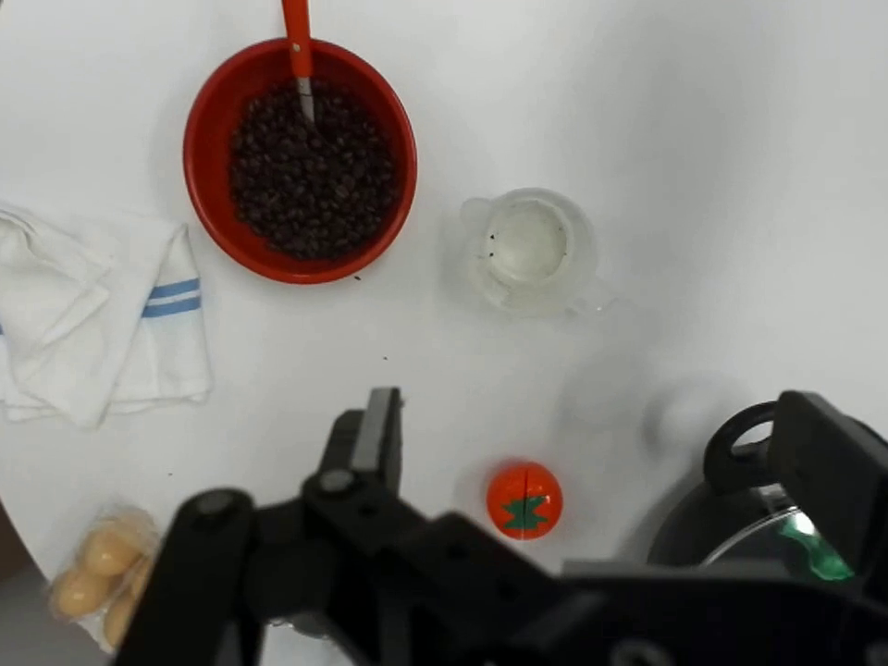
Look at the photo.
depth of the red bowl at (206,170)
A: 0.48 metres B: 0.85 metres C: 1.52 metres
A: 0.48 metres
How wide does the red tomato at (524,500) measure?
0.06 metres
Depth-wise, which is further back, the orange-handled utensil at (297,44) or the red tomato at (524,500)?
A: the red tomato B: the orange-handled utensil
A: the red tomato
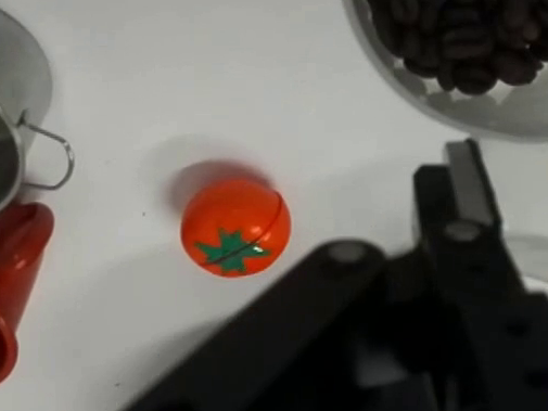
depth of the toy tomato at (234,226)
A: 0.44 metres B: 1.87 metres C: 0.21 metres D: 0.90 metres
A: 0.44 metres
How wide does the toy tomato at (234,226) measure?
A: 0.31 metres B: 0.10 metres C: 0.06 metres D: 0.18 metres
C: 0.06 metres
